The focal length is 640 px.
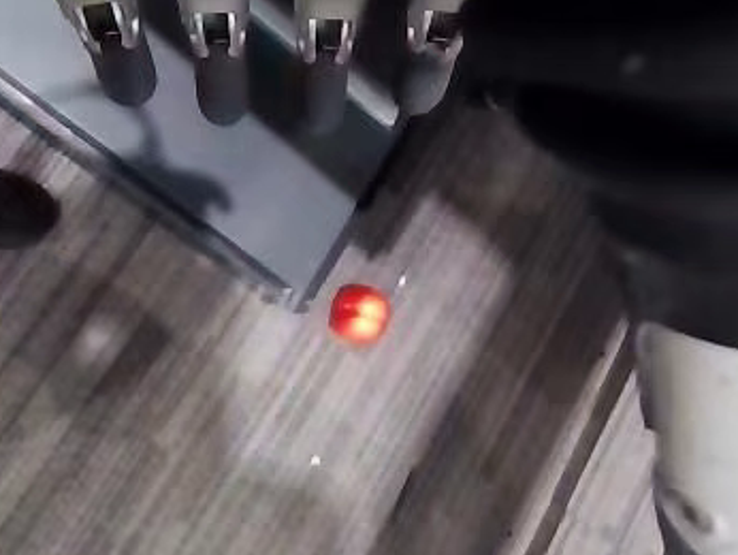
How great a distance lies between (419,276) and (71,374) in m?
0.365

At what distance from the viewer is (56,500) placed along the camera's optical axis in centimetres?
54.4

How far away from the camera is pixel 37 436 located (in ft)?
1.756

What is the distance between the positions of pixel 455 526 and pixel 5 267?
0.540 m

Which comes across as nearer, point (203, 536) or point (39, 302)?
point (39, 302)

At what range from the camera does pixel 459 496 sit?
0.744 metres

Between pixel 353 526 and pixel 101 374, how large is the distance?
306mm

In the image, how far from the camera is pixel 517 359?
0.776m

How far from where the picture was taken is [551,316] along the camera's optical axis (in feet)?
2.621

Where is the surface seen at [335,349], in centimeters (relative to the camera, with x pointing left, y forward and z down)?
(3.4, 66.6, 7.3)

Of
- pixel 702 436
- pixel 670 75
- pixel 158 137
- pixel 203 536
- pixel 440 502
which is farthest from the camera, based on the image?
pixel 440 502

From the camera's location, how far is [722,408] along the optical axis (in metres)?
0.112

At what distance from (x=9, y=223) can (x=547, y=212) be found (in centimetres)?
57.8

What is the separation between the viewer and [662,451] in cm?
12.8

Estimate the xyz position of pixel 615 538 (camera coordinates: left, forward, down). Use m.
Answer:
(-0.303, 0.856, 0.325)

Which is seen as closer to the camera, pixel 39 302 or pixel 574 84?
pixel 574 84

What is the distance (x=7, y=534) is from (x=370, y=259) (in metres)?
0.420

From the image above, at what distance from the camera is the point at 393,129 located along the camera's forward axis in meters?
0.544

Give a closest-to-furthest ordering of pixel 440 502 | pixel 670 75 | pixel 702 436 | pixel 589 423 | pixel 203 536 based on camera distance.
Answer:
pixel 670 75
pixel 702 436
pixel 203 536
pixel 440 502
pixel 589 423

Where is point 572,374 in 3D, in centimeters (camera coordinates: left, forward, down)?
(-24.2, 81.6, 11.6)

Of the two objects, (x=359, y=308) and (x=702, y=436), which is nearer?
(x=702, y=436)

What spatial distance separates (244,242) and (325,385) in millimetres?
224

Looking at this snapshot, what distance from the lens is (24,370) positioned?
0.528 m
